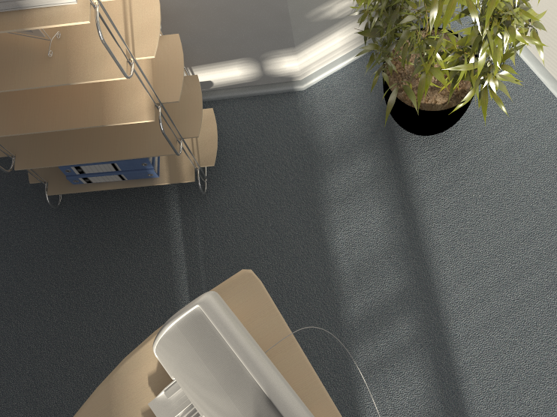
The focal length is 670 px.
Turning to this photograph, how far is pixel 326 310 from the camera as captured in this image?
2332 mm

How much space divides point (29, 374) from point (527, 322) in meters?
1.73

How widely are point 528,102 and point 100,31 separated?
1.68m

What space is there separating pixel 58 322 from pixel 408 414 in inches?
49.9

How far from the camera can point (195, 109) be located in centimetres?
221

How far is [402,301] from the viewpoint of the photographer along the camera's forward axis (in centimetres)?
231

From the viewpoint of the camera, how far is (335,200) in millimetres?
2456

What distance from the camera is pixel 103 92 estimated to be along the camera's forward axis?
78.1 inches

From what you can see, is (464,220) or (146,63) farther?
(464,220)

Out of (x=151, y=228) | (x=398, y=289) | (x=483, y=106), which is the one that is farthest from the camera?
(x=151, y=228)

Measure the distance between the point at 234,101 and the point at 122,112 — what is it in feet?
2.48

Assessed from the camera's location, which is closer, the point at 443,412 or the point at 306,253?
the point at 443,412

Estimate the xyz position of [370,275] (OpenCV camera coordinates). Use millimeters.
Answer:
(324, 236, 2353)

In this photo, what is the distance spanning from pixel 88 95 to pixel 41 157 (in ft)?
1.19

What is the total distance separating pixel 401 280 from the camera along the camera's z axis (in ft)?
7.66

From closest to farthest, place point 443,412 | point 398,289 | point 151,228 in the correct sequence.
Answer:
point 443,412 → point 398,289 → point 151,228

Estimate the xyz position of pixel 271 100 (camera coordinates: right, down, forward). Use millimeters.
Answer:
(-28, -430, 2621)

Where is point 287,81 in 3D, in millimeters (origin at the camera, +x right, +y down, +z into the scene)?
(37, -501, 2604)

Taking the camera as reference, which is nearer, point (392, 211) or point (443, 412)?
point (443, 412)

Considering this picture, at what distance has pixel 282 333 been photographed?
1.59 m

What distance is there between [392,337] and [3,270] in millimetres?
1456

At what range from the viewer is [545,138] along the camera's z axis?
8.00 ft

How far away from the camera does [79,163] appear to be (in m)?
2.20
